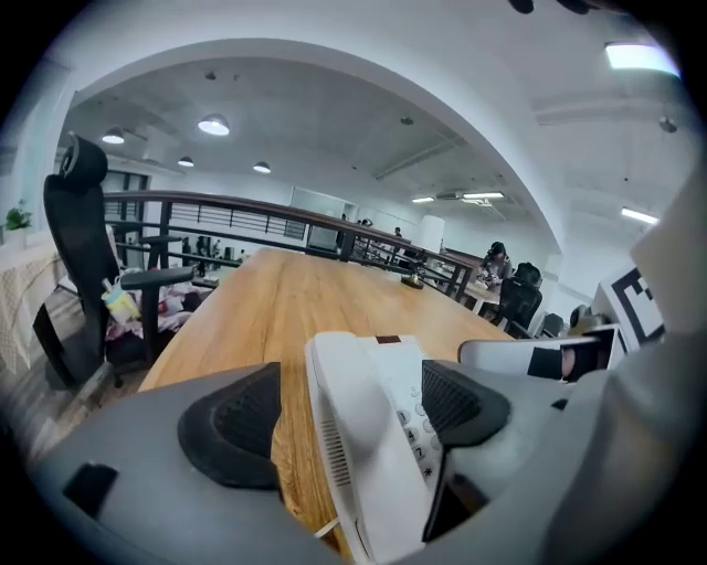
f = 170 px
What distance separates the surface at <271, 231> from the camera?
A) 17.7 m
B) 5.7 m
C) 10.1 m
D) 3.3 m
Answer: B
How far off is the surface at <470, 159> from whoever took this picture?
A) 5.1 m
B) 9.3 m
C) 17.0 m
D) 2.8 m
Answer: D
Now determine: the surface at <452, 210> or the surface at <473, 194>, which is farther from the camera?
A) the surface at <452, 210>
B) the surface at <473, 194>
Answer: A
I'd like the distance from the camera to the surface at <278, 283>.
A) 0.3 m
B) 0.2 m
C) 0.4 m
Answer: C
